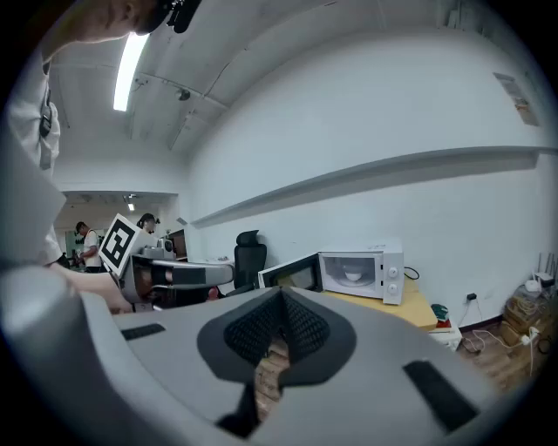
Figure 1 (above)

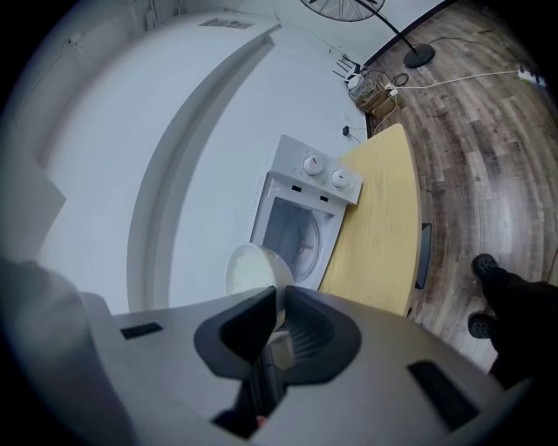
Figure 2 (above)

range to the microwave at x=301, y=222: 1.7 ft
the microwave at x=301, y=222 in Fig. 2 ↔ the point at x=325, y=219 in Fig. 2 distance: 0.5 ft
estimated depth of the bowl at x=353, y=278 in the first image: 2.2 ft
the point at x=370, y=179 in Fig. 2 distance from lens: 1.0 ft
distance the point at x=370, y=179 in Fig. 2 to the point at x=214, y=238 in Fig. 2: 2.4 ft
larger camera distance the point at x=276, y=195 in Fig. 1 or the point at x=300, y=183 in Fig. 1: the point at x=276, y=195 in Fig. 1
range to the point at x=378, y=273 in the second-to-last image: 1.7 ft
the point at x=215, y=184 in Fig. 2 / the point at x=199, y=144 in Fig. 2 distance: 1.0 ft
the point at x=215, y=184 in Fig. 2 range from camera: 2.2 ft
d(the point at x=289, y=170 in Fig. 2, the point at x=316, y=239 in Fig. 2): 0.8 ft
